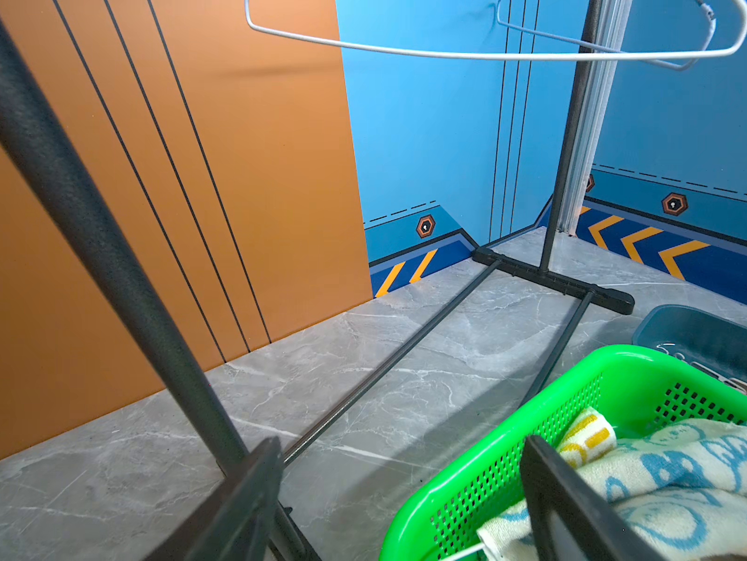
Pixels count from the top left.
What lateral and vertical jog brings the TCP onto the line toward the towel seen at (695,484)? Roughly is fine. Don't use digits. right by twenty-three centimetres, down by sixteen centimetres
How far forward is the towel seen at (695,484), measured from the fingertips along where the gripper points? Roughly is fine. Don't use digits. nine centimetres
